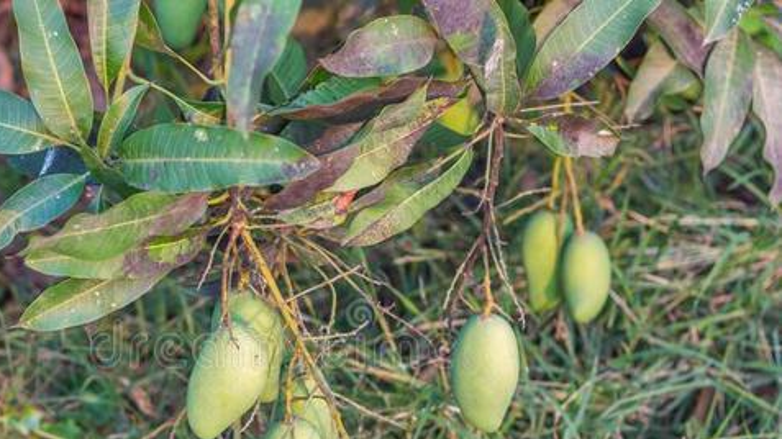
How far is the green mango @ (486, 371) from where the picture was taken? Report lengths in meters. Roughly is fine. Leave out the unit. 1.8
How far is the leaf @ (209, 159) from where the picture was taken? Report lengths in meters. Roughly is fine. Leave out the unit. 1.7
How far is point (210, 411) from where the picture was taken? Report lengths in meters. Roughly is fine. Leave out the unit. 1.7
